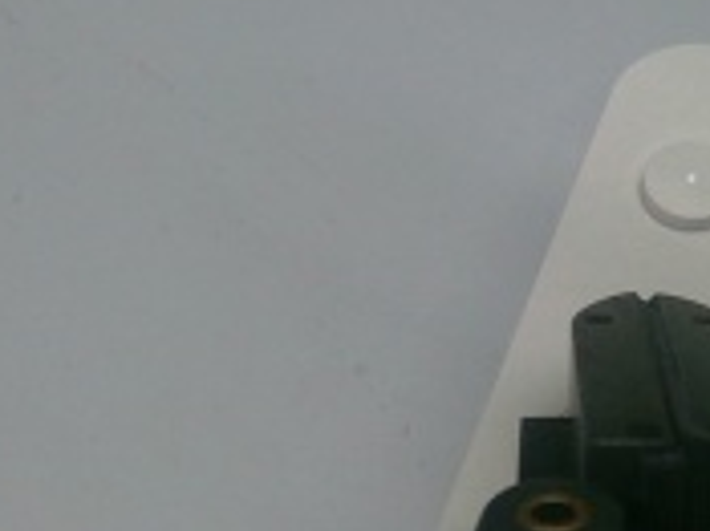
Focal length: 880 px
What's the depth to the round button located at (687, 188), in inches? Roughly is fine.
5
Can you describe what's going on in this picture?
Most of the view is a plain, pale grey surface with a few faint specks. On the right is part of a white panel with a rounded corner and a raised, pale round piece on it. A black mechanical part, probably the gripper, covers the lower right corner.
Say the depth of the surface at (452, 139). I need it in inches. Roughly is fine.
7
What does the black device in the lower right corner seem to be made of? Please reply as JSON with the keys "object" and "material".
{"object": "black device", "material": "mostly plastic, with what looks like a brass-coloured metal ring"}
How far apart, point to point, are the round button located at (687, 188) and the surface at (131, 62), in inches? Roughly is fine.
5
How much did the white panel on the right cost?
I can't tell its price from a photo.
